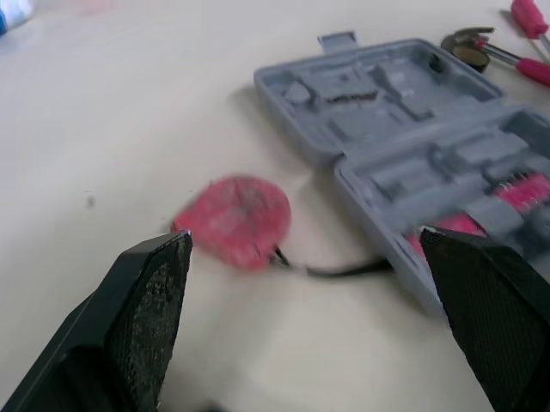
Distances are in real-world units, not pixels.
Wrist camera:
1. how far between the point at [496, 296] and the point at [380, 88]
Approx. 270 mm
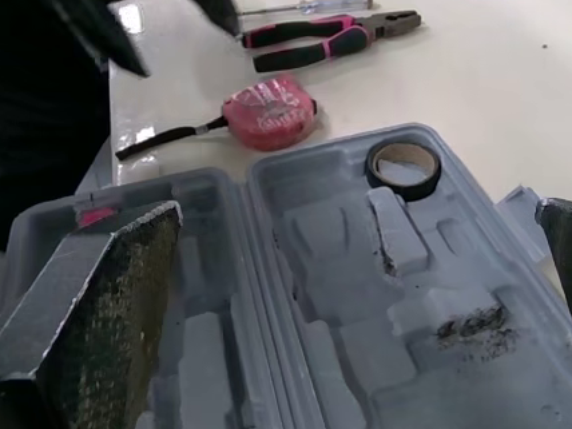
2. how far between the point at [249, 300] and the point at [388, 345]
Approx. 65 mm
